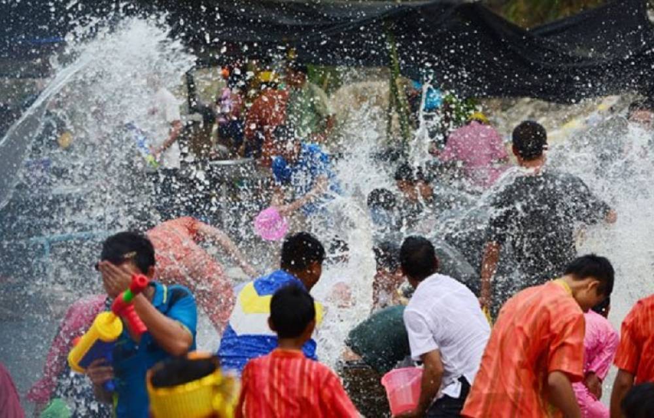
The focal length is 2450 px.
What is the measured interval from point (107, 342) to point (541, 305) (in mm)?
1667

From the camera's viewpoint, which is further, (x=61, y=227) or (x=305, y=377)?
(x=61, y=227)

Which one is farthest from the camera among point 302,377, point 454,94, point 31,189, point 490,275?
point 454,94

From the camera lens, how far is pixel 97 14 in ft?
66.7

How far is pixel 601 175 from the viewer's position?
65.2 feet

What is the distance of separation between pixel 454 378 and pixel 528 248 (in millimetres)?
3153

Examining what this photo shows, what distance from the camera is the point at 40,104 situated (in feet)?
68.1

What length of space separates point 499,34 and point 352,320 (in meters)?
8.22

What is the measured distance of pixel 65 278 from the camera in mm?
19391

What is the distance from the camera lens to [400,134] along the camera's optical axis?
25500 mm

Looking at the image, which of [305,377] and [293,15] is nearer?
[305,377]

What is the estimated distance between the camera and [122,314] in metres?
8.55

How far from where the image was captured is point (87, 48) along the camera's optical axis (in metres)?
20.8

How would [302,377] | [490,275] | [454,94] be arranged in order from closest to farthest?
[302,377], [490,275], [454,94]

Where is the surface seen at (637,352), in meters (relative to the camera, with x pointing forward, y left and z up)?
(9.79, -1.24, -0.57)

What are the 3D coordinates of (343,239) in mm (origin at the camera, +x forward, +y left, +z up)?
(19453, -127, -239)

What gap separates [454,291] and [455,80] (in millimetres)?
13445

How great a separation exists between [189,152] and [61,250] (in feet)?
20.6

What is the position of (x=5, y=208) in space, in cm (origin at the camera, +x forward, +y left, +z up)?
(1925, 253, 1)

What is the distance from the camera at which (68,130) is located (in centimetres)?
2094

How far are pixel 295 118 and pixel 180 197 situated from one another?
235 centimetres

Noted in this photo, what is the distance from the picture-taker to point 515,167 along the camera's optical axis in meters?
16.6
